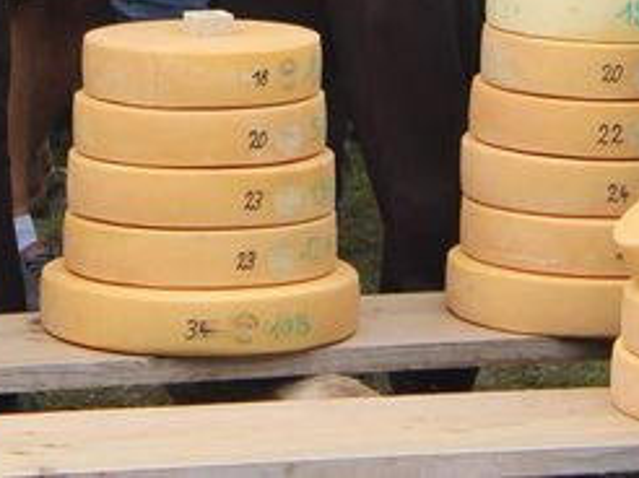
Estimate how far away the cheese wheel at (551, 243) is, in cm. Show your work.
Opposite edges: (458, 230), (617, 252)
Real size ≈ 26.7 cm
Size in pixels = √((617 − 458)² + (252 − 230)²) = 161 px
Focal length ≈ 5560 px
Distance = focal length × real size / size in pixels = 5560 × 26.7 / 161 = 922.1 cm
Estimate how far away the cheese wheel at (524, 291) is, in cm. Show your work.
Opposite edges: (445, 283), (621, 316)
Real size ≈ 29.6 cm
Size in pixels = √((621 − 445)² + (316 − 283)²) = 179 px
Distance = focal length × real size / size in pixels = 5560 × 29.6 / 179 = 919.4 cm
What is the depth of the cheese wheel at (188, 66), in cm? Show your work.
Opposite edges: (81, 62), (323, 62)
Real size ≈ 38.6 cm
Size in pixels = 323 − 81 = 242 px
Distance = focal length × real size / size in pixels = 5560 × 38.6 / 242 = 886.8 cm
